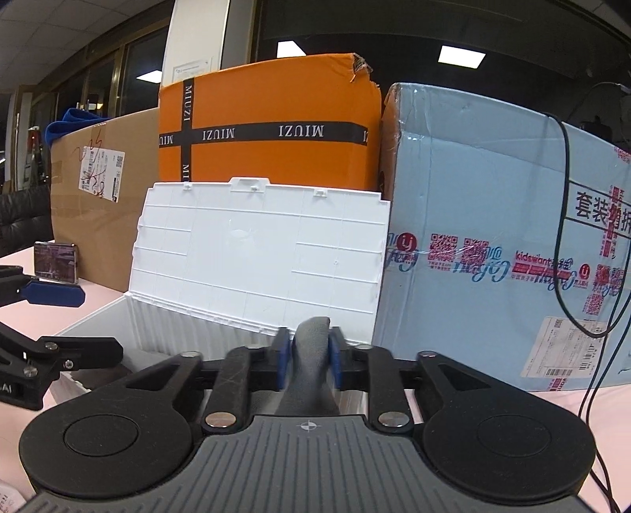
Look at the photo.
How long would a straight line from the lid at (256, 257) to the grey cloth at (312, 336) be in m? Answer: 0.091
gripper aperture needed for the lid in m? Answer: 0.107
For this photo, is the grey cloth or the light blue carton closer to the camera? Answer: grey cloth
